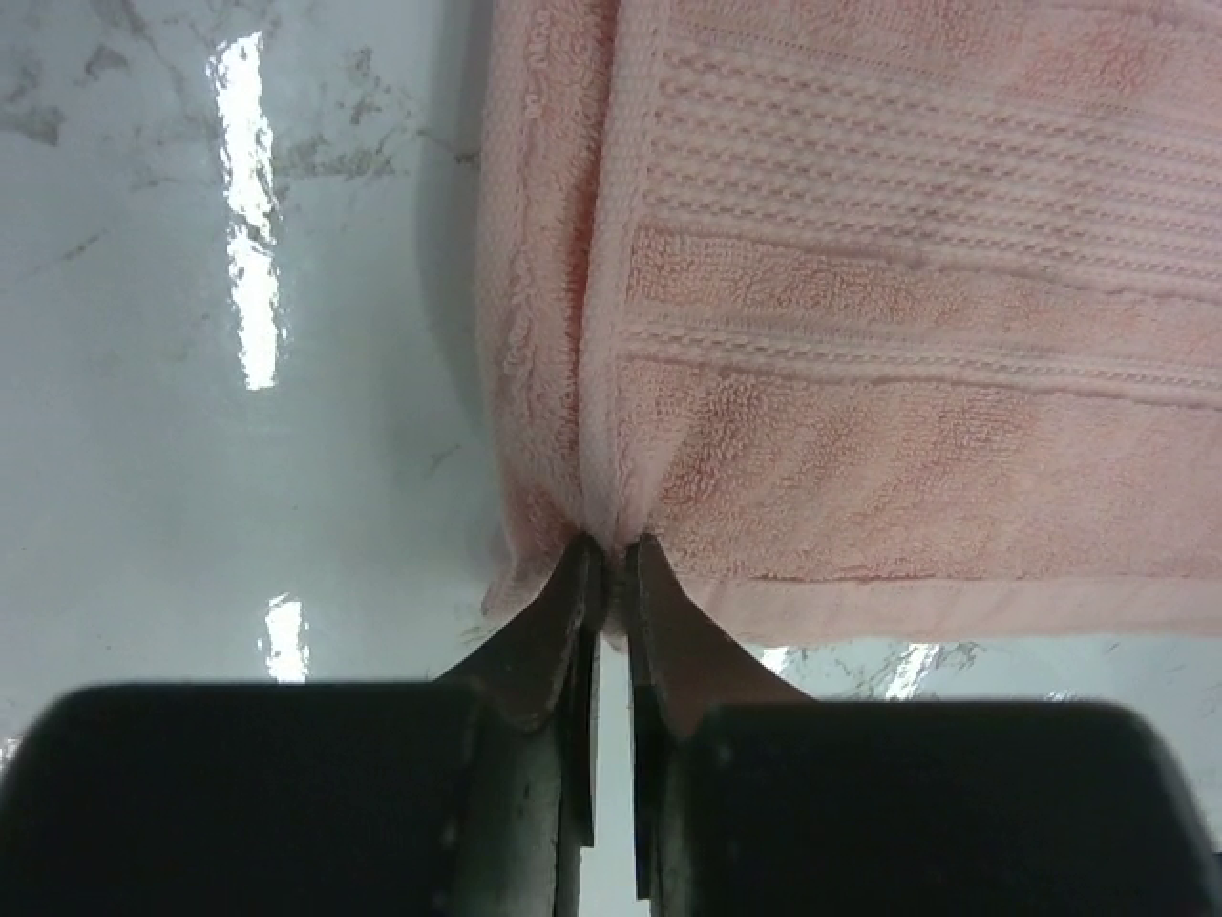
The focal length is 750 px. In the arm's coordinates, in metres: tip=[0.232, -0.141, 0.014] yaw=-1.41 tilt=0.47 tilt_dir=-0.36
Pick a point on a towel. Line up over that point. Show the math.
Towel: pixel (850, 277)
Spot straight below the gripper: (609, 545)
Gap right in the image ≈ 0.044 m
Gap up in the image ≈ 0.053 m
Image right, in the arm's axes = (cos(yaw), sin(yaw)) = (cos(-1.41), sin(-1.41)) = (0.160, -0.987)
Image up, in the arm's axes = (-sin(yaw), cos(yaw)) = (0.987, 0.160)
Move = gap right × image right + gap up × image up = 0.044 × (0.160, -0.987) + 0.053 × (0.987, 0.160) = (0.059, -0.035) m
Target = tip + move = (0.232, -0.141) + (0.059, -0.035) = (0.291, -0.176) m
Distance to move = √(0.059² + (-0.035)²) = 0.069 m
Lined up already (within 0.02 m)? 0.069 ≥ 0.02, so no
